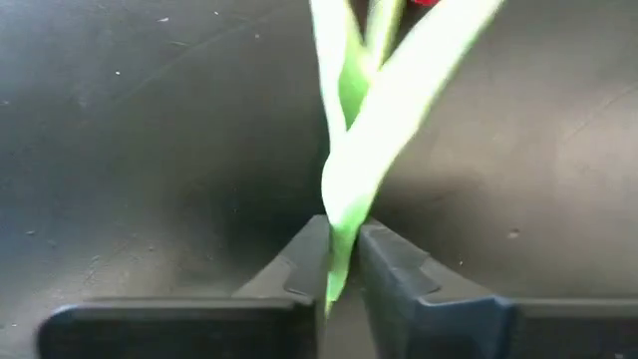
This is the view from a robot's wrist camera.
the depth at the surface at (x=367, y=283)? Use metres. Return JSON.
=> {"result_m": 0.088}
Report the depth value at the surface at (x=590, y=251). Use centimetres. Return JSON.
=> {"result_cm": 11.7}
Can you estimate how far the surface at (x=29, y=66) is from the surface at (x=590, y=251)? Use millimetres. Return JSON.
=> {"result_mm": 211}
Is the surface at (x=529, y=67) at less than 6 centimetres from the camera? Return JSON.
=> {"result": false}
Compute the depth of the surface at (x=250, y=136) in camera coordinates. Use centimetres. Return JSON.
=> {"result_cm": 11.3}
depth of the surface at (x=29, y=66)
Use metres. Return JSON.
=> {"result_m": 0.112}
